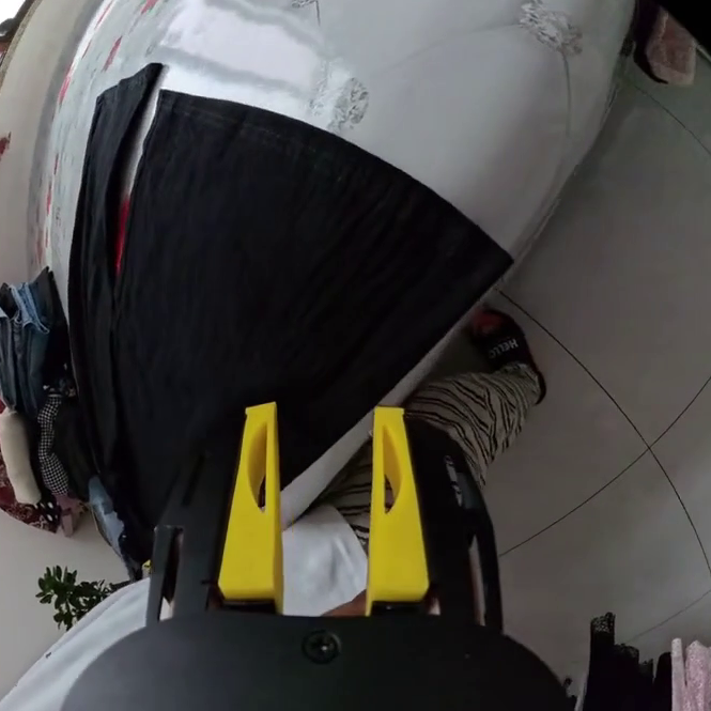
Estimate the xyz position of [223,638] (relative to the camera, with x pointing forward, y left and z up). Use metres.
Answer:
(0.033, 0.022, -0.049)

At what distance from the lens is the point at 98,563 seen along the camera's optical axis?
1.152m

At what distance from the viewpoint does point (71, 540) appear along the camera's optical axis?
114.0 cm

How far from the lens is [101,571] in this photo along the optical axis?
3.685 ft

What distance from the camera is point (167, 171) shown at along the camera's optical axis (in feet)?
0.799

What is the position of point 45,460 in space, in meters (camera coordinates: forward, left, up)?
(0.745, 1.282, -0.371)

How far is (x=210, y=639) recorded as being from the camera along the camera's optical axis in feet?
0.106

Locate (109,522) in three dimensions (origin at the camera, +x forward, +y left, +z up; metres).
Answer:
(0.790, 0.973, -0.629)

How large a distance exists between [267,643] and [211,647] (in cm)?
1.1

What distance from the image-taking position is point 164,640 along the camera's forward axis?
0.030m

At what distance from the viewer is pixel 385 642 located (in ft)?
0.121

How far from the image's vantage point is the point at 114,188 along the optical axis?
1.050 ft

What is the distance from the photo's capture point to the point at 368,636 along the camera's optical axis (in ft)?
0.123
